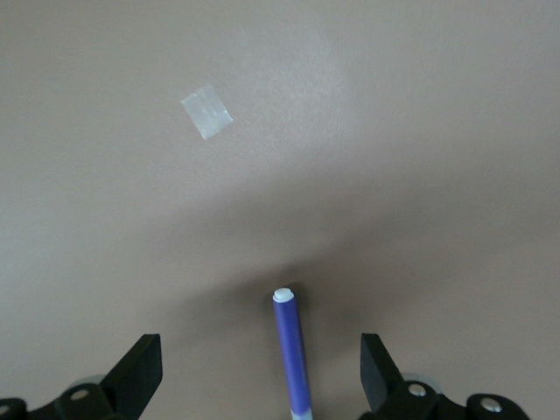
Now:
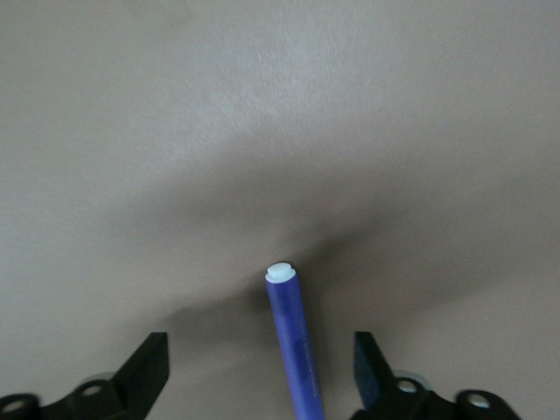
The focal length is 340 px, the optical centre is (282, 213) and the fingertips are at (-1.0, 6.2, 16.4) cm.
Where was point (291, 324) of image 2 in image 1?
[289, 331]
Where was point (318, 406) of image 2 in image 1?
[305, 388]
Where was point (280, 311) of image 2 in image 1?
[282, 321]
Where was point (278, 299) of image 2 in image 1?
[281, 313]
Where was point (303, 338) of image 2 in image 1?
[297, 341]
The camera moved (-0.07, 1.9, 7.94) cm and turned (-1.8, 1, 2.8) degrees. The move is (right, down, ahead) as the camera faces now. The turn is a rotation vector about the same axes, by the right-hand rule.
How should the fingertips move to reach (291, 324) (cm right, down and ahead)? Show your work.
Same point in image 1: (289, 331)
Lens distortion: small
Corrected for the turn = (289, 331) rotated by (1.8, -1, -2.8) degrees = (288, 319)
Disparity in y = 319 - 324 = -5 px, too small to triangulate
Estimated depth: about 16.6 cm
Right of the camera = (x - centre x) * depth / focal length = (291 - 282) * 16.6 / 340 = 0.4 cm
Down from the camera = (y - centre y) * depth / focal length = (324 - 213) * 16.6 / 340 = 5.4 cm
From the fingertips = (right, down, depth) - fingertips = (0.4, 5.4, 16.6) - (-1.0, 6.2, 16.4) = (1.4, -0.8, 0.2) cm
Between the fingers? yes
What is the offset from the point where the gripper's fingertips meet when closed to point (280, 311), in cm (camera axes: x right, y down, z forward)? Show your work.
Same point in image 1: (282, 321)
Lens distortion: small
Corrected for the turn = (282, 321) rotated by (1.8, -1, -2.8) degrees = (281, 309)
Disparity in y = 309 - 311 = -2 px, too small to triangulate
Estimated depth: about 16.5 cm
Right of the camera = (x - centre x) * depth / focal length = (280 - 282) * 16.5 / 340 = -0.1 cm
Down from the camera = (y - centre y) * depth / focal length = (311 - 213) * 16.5 / 340 = 4.8 cm
From the fingertips = (right, down, depth) - fingertips = (-0.1, 4.8, 16.5) - (-1.0, 6.2, 16.4) = (0.9, -1.4, 0.1) cm
Between the fingers? maybe
